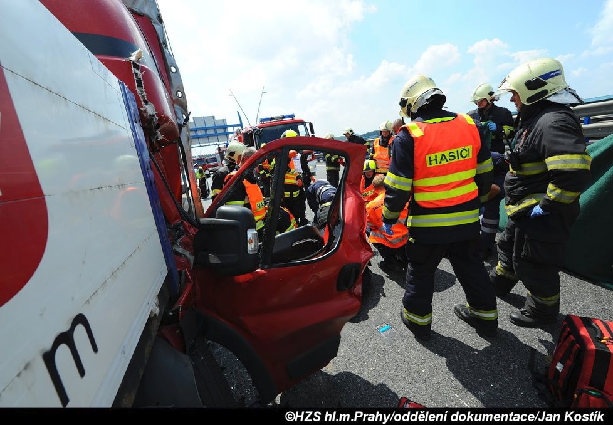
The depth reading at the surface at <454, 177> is 215 cm.
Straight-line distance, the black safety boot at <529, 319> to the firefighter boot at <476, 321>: 36 cm.
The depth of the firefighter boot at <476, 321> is 233 cm.
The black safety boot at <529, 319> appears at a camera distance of 234 cm.
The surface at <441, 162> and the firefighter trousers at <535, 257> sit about 87 cm from each other.
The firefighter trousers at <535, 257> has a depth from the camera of 226 cm.
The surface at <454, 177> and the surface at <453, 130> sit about 28 cm from each other.
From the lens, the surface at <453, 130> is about 212 cm away.
